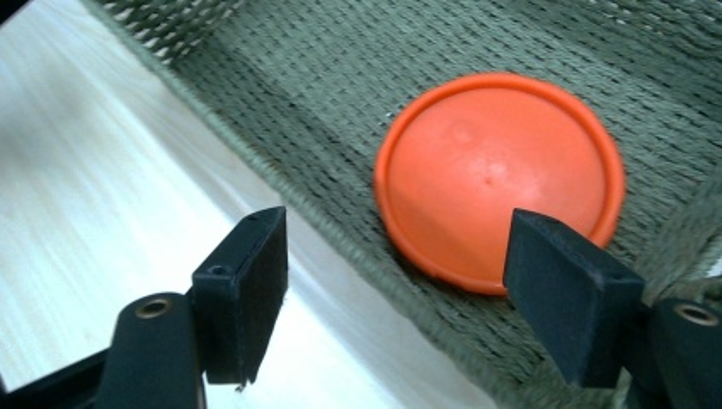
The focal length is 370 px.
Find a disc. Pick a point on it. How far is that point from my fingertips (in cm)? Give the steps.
Where the fingertips would meet: at (389, 226), depth ≈ 11.2 cm
Disc: at (498, 174), depth ≈ 23.7 cm
Ahead = object depth - fingertip depth = 23.7 - 11.2 = 12.5 cm
Right of the fingertips ≈ 7.9 cm
Down from the fingertips ≈ -2.5 cm
Distance = √(ahead² + right² + down²) = √(12.5² + 7.9² + (-2.5)²) = 15.0 cm
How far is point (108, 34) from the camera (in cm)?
37.8
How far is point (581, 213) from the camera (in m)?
0.220
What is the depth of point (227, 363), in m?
0.071
